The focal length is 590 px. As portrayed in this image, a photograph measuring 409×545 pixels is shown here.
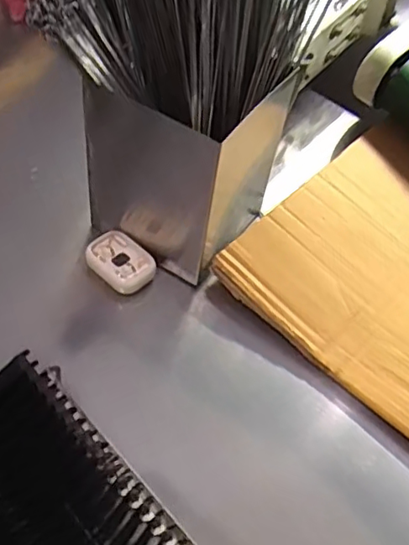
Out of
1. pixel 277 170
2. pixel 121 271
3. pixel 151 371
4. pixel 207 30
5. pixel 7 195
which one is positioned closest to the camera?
pixel 207 30

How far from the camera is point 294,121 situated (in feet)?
2.964

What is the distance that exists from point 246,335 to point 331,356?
0.309 feet

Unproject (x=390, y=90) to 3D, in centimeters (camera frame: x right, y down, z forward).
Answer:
(24.2, -23.8, 77.9)

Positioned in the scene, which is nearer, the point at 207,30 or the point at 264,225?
the point at 207,30

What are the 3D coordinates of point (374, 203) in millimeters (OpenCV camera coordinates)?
(205, -84, 722)

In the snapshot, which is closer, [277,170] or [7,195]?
[7,195]

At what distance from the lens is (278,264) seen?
0.664 meters

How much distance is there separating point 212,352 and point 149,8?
36.1 centimetres

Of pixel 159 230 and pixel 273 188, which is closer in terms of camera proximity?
pixel 159 230

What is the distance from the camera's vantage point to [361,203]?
71.7 cm

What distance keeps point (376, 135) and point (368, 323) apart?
0.921 ft

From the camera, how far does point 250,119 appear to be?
1.808 feet

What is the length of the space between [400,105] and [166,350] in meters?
0.438

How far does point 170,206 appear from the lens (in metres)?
0.665

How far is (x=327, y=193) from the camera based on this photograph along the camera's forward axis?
71.4 centimetres

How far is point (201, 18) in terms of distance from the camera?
546mm

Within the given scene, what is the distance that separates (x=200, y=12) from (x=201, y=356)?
0.358m

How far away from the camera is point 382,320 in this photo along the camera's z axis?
2.136 feet

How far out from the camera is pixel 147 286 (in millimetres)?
655

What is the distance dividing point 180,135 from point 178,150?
0.074 ft

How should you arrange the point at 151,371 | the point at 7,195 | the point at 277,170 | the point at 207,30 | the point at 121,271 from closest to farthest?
the point at 207,30, the point at 121,271, the point at 151,371, the point at 7,195, the point at 277,170

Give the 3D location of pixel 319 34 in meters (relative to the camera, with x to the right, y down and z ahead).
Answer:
(0.154, -0.318, 0.797)
